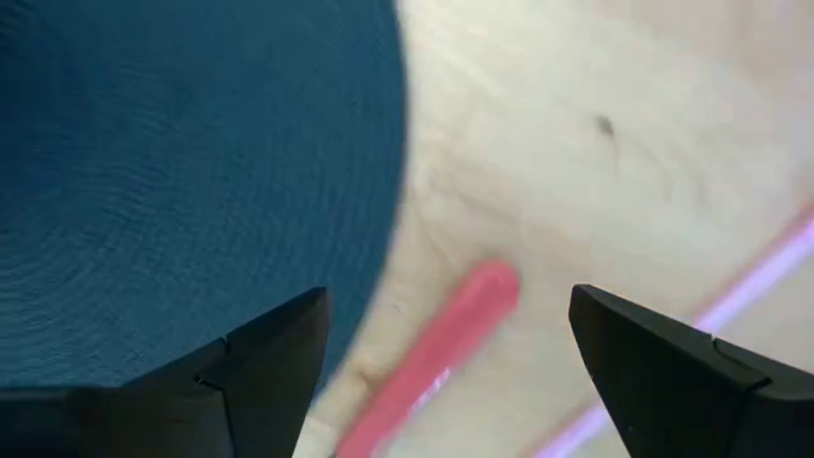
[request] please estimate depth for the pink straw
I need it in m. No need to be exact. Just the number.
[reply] 0.14
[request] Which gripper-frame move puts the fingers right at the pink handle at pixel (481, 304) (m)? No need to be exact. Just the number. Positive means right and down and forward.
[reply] (0.02, 0.03, 0.04)
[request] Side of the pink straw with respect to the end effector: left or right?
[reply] right
